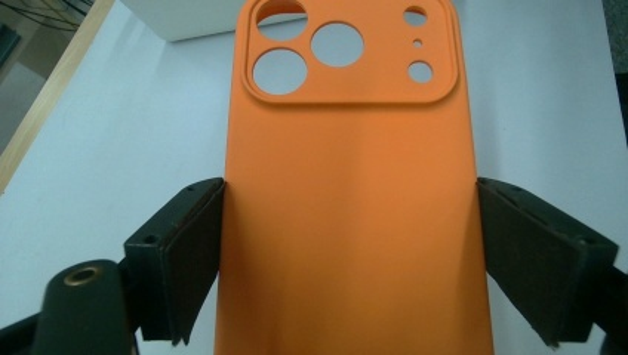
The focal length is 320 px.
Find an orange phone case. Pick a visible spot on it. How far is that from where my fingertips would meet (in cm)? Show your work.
Where the fingertips would meet: pixel (341, 198), depth ≈ 11.4 cm
Orange phone case: pixel (354, 277), depth ≈ 8.0 cm
Forward = object depth - fingertip depth = 8.0 - 11.4 = -3.4 cm
Right of the fingertips ≈ 0.0 cm
Down from the fingertips ≈ 1.7 cm
Straight-line distance = √(forward² + right² + down²) = √((-3.4)² + 0.0² + 1.7²) = 3.8 cm
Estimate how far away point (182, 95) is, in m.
0.30
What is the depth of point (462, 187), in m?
0.09
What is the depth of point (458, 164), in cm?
8.6
